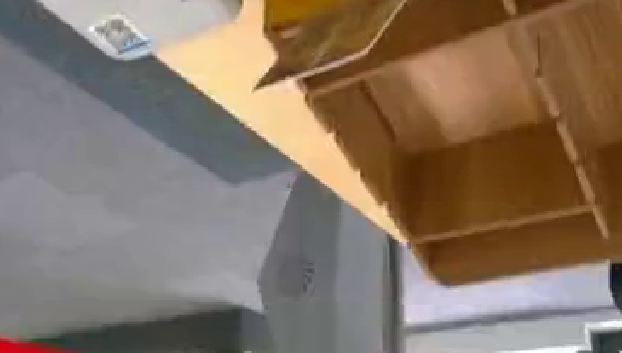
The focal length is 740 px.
Along the camera's viewing axis, the point at (x=481, y=178) is thirty-eight centimetres out.
Comparing the point at (x=571, y=244) and the point at (x=208, y=217), the more distant object is the point at (x=208, y=217).
Looking through the camera, the point at (x=331, y=232) is about one hundred forty-eight centimetres away.
Of the point at (x=421, y=207) and the point at (x=239, y=266), the one farther from the camera is the point at (x=239, y=266).
The real-world distance between the point at (x=481, y=178) and the point at (x=208, y=217) is approximately two hundred nine centimetres.
